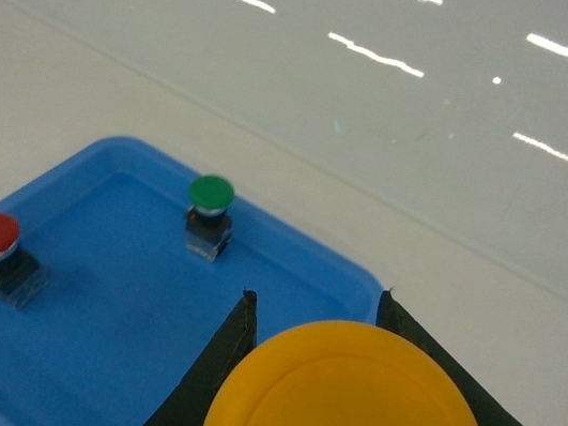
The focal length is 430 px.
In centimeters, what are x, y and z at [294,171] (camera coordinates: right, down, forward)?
(1.2, -4.8, 50.3)

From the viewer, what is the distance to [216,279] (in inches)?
14.99

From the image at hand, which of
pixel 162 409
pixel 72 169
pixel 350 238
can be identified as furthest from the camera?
pixel 350 238

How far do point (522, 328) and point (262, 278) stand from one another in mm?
257

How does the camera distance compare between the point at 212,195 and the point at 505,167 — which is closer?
the point at 212,195

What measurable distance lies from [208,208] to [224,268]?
0.238 ft

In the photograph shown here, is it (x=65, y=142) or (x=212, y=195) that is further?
(x=65, y=142)

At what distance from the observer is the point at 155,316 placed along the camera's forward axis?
34.8 cm

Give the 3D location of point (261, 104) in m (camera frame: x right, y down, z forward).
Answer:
(-0.028, -0.136, 0.538)

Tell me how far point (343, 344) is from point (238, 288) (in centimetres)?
31.8

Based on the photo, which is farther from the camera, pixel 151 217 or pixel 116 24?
pixel 116 24

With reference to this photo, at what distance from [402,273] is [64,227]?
32.6 cm

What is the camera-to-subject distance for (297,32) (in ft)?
1.624

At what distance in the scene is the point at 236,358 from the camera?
0.073 m

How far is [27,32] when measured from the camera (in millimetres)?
595

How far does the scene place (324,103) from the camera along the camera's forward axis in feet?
1.660

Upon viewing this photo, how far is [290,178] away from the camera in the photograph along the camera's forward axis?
1.621 ft

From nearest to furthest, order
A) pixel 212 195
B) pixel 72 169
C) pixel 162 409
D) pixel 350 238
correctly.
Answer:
1. pixel 162 409
2. pixel 212 195
3. pixel 72 169
4. pixel 350 238

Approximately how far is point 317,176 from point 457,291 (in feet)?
0.644

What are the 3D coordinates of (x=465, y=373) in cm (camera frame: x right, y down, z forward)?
(3.1, 2.7, 7.3)

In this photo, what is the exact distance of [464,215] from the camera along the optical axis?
48.3 centimetres

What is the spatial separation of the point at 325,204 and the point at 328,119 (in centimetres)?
10.8

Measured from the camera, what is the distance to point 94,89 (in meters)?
0.538
